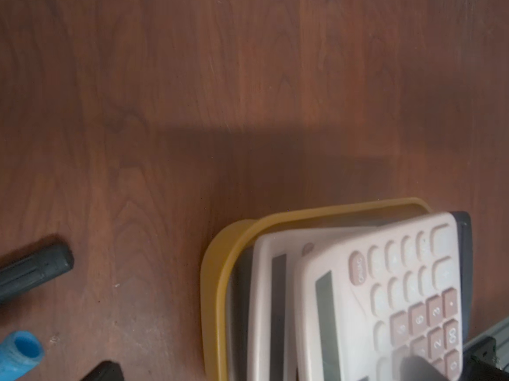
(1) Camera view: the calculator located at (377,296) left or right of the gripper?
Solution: My answer: right.
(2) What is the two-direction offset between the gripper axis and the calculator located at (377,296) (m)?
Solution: The gripper should go 0.061 metres to the right and 0.027 metres down.
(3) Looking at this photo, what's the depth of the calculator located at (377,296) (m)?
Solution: It's roughly 0.160 metres from the lens.
